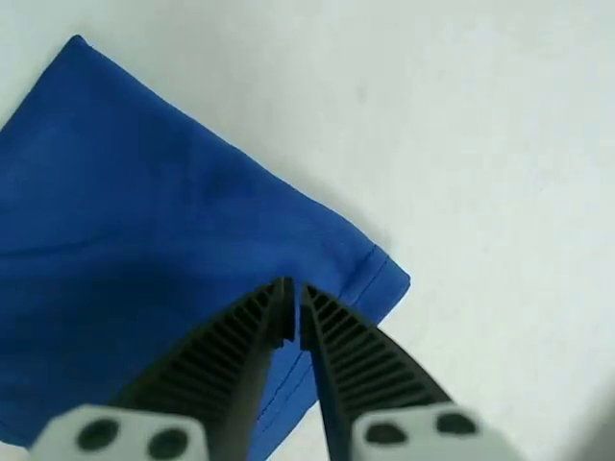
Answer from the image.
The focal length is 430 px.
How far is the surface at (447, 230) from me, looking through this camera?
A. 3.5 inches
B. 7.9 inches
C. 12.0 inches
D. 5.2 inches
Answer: B.
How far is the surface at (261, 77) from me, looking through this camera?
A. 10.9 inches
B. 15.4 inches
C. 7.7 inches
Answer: C.
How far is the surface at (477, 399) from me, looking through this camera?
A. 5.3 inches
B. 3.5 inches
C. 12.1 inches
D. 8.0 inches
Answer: D.
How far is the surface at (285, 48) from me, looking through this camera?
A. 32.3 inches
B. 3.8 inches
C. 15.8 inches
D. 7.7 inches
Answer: D.
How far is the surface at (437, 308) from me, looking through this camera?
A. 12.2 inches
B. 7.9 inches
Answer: B.
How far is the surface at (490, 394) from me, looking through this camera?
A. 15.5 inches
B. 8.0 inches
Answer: B.
